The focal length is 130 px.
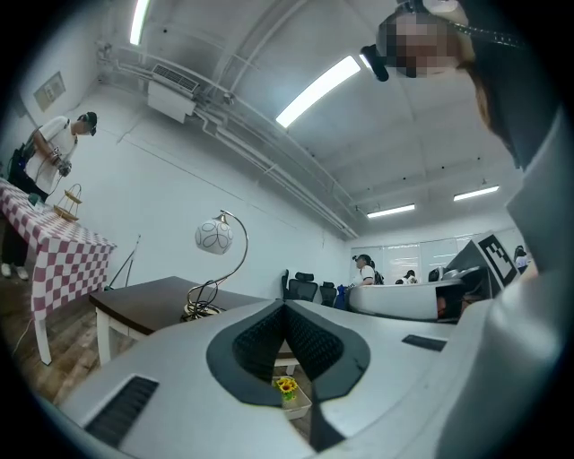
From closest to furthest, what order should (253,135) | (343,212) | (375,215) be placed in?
(253,135), (375,215), (343,212)

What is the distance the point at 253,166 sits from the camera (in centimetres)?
269.1

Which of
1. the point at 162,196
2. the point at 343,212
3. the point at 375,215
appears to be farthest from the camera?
the point at 343,212

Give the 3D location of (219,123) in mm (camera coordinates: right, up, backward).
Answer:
(-1050, 1673, -1670)

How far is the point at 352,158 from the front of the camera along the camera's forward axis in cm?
277.0

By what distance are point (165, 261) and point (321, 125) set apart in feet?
11.646

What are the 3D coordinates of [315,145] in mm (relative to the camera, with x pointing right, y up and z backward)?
(640, 1867, -2686)

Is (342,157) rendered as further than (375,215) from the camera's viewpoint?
No

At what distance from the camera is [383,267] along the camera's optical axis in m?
3.677

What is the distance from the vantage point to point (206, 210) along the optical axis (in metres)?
2.026

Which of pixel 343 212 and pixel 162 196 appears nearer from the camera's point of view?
pixel 162 196

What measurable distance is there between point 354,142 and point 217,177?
9.287 ft

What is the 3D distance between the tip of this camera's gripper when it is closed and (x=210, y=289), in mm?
1004

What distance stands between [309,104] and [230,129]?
1.445 meters

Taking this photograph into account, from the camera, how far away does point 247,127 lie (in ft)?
6.647

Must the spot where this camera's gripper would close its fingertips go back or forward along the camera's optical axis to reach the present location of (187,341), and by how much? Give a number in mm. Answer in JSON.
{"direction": "back", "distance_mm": 55}

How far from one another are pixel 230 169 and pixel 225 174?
0.457ft

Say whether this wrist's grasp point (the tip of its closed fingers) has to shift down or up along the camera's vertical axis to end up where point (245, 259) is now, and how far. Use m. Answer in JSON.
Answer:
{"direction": "down", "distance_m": 0.492}

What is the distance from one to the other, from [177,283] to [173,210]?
1565 millimetres

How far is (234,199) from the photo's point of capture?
2363 mm

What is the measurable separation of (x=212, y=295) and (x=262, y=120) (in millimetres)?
2924

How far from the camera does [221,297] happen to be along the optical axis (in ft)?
2.492

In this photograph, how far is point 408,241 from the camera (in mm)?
3386

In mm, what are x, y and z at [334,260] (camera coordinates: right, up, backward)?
(1572, -1017, -4265)

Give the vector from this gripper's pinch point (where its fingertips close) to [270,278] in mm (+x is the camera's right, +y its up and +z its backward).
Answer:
(-334, -945, -2557)

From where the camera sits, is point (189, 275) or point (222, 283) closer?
point (189, 275)

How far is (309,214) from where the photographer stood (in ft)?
12.164
